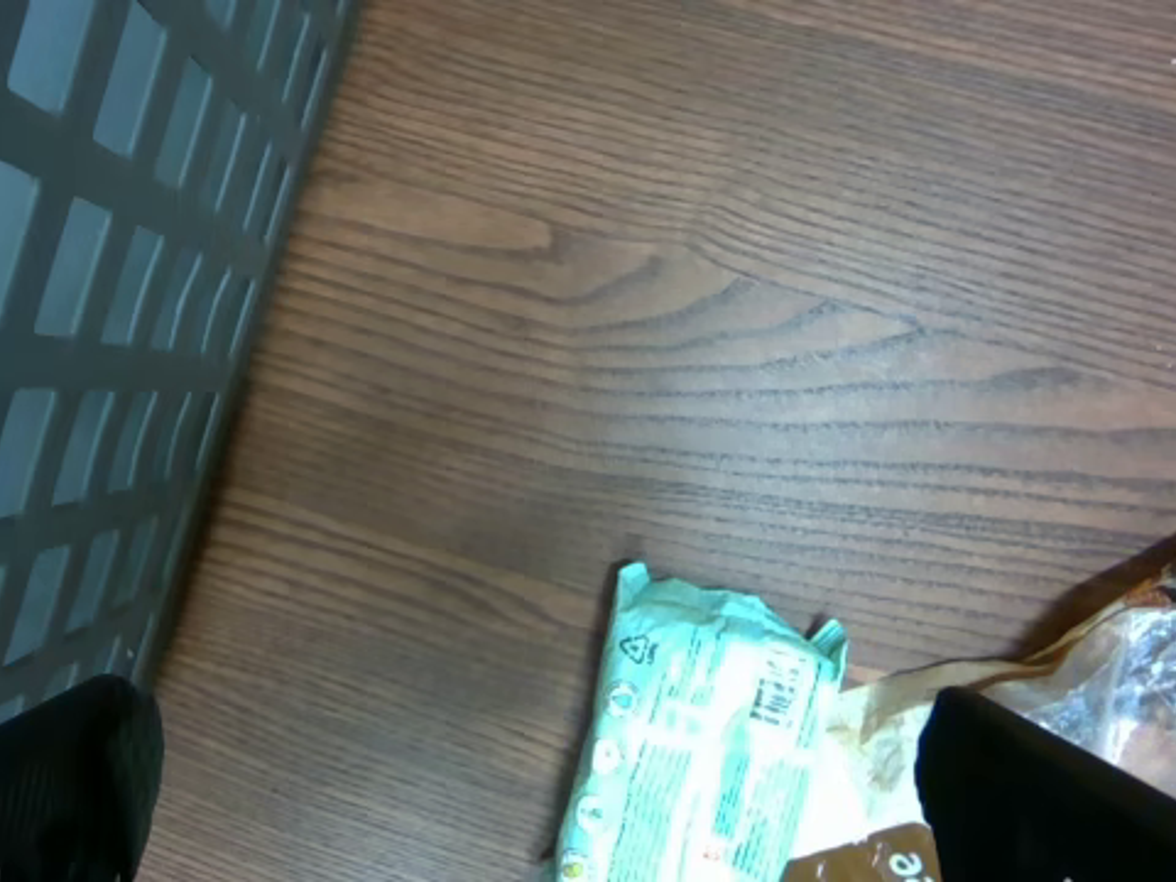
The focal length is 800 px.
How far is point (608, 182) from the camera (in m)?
0.28
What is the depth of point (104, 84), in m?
0.14
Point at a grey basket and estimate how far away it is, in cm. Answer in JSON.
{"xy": [25, 160], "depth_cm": 13.0}
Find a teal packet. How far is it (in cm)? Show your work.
Location: (716, 687)
Edge pixels: (593, 720), (810, 772)
Size in the image = √((810 − 593)² + (772 − 720)²) = 223 px
Actual size ≈ 7.1 cm
Depth = focal length × actual size ÷ size in the image = 800 × 7.1 ÷ 223 = 25.5 cm
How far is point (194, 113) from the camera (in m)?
0.18
